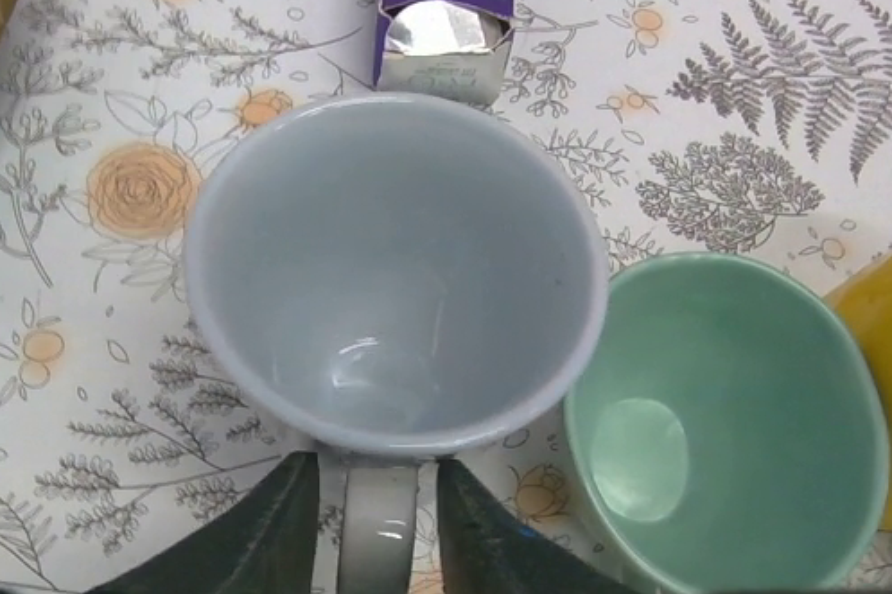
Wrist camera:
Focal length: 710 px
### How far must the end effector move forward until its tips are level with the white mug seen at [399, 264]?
Looks like 6.1 cm.

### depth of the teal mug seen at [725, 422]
Its depth is about 22.3 cm.

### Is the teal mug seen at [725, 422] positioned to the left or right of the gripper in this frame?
The answer is right.

